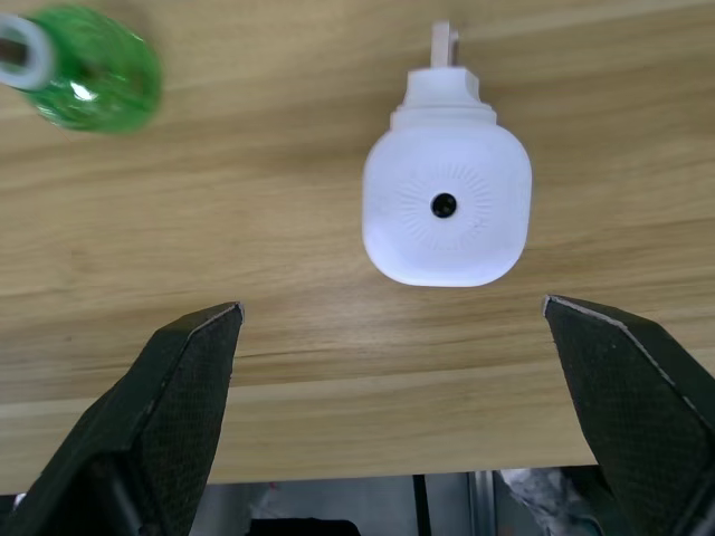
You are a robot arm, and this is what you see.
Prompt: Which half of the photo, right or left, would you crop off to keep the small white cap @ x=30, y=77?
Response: Right

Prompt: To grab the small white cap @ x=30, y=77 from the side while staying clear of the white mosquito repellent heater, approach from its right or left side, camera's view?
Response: Left

